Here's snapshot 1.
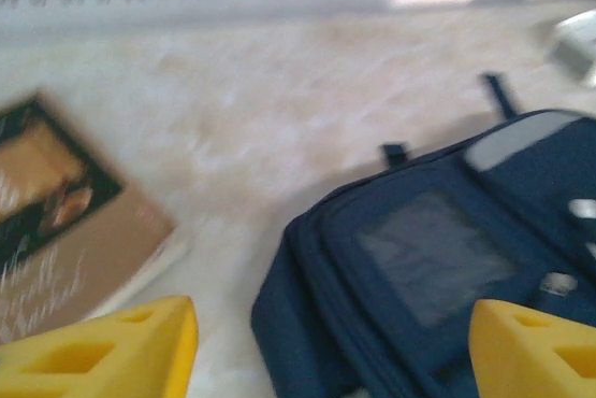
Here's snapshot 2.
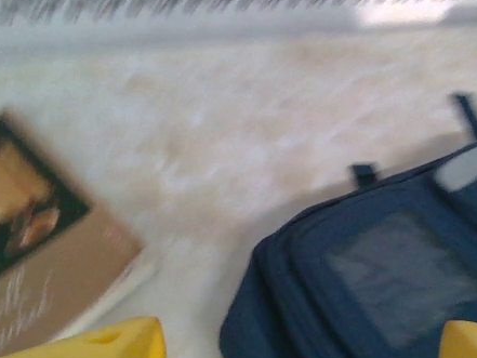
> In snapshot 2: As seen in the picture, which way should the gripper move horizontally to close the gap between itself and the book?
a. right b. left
b
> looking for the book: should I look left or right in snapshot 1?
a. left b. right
a
